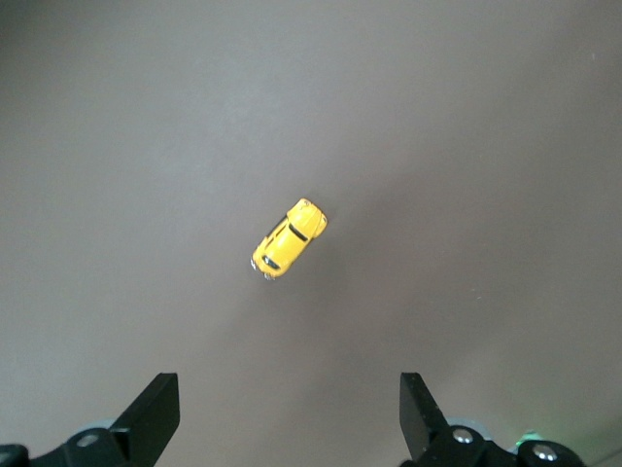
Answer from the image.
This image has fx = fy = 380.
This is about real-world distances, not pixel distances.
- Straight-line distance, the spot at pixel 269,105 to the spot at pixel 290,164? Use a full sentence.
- The direct distance between the spot at pixel 269,105 and the spot at pixel 290,164 works out to 7.5 centimeters.
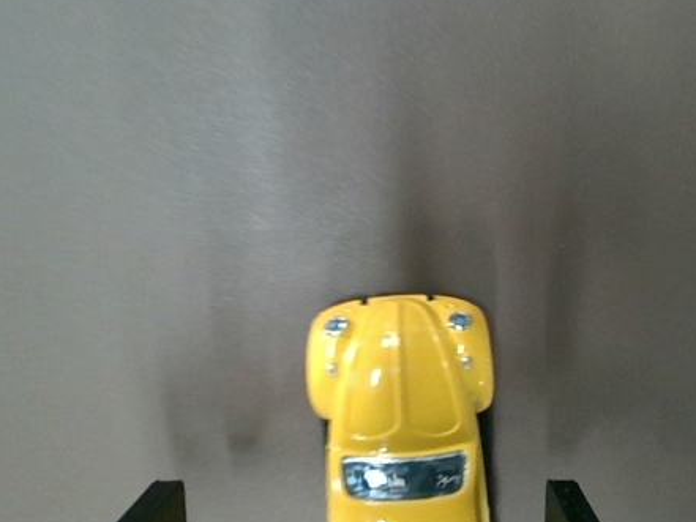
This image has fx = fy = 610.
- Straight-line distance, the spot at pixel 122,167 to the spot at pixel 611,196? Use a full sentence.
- The direct distance between the spot at pixel 122,167 and the spot at pixel 611,196 works out to 12.9 centimeters.
